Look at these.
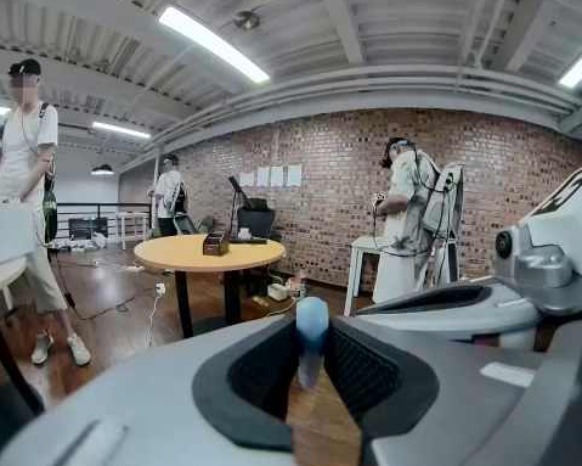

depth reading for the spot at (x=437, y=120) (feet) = 5
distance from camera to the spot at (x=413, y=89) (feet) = 5
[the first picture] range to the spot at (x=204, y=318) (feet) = 5
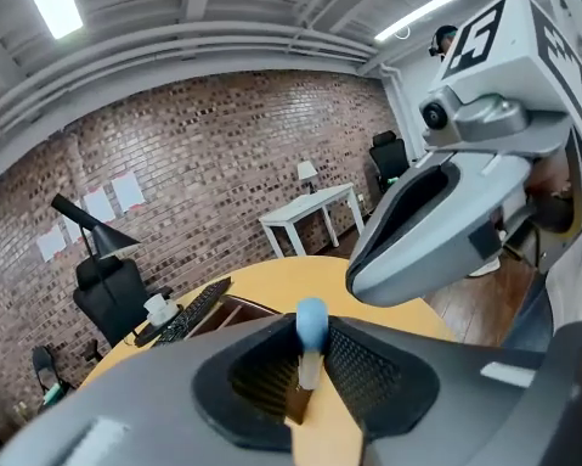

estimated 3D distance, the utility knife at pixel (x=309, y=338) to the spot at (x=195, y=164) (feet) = 6
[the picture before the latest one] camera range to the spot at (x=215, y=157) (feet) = 11
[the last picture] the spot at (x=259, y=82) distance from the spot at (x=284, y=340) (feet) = 8
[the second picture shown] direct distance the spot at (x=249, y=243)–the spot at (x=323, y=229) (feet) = 3
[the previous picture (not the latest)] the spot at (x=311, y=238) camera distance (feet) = 8
